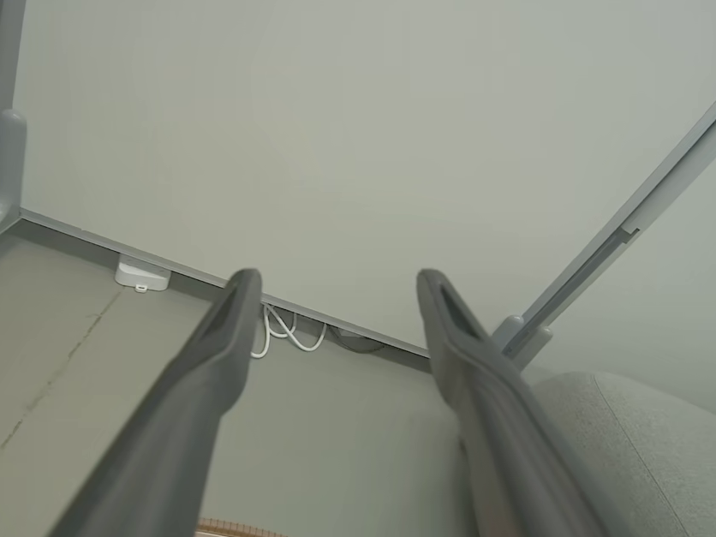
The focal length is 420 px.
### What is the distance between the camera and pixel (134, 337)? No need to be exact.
70 centimeters.

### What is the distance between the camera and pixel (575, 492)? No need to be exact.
6 centimeters.

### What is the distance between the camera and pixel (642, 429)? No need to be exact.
53 centimeters.

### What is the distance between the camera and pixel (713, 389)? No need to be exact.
106 centimeters.

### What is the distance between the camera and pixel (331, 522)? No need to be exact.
62 centimeters.

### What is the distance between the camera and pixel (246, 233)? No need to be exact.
74 centimeters.

